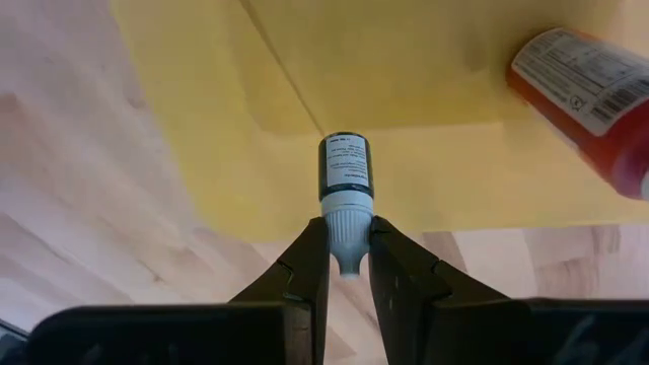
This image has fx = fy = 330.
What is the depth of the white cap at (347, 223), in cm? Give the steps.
True span ~ 2.7 cm
Endpoints: (347, 191), (347, 278)
Span in pixels = 278 - 191 = 87 px
Depth = focal length * true span / span in pixels = 330 * 2.7 / 87 = 10.2 cm
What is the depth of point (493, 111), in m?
0.168
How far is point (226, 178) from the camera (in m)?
0.200
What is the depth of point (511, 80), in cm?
15.1
